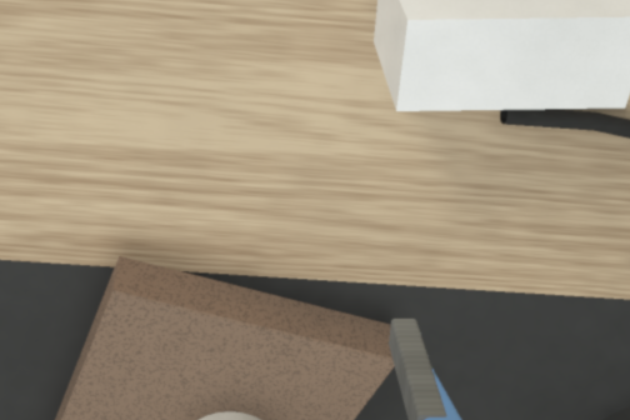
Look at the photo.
Side offset from my fingertips to the block at 508,34 (meters)? Answer in a sentence. Answer: I need to move sideways to line up with the block at 508,34, and the move is 0.086m to the right.
Tell me the distance from the viewpoint to the block at 508,34. (Unit: meters) Answer in a sentence. Answer: From where the picture was taken, the block at 508,34 is about 0.208m away.
In the left-right direction, how far is point 110,240 from the fingers (meters)? Answer in a sentence. Answer: Centering the tool tip on point 110,240 calls for a sideways translation of 0.043m to the left.
How far is the box at 213,364 from me, looking through this camera (meters)? Answer in a sentence. Answer: The distance between the lens and the box at 213,364 is 0.321m.
how much distance between gripper fingers and point 118,228
(Unit: meters) Answer in a sentence. Answer: Right now, point 118,228 is 0.154m from the gripper tips.
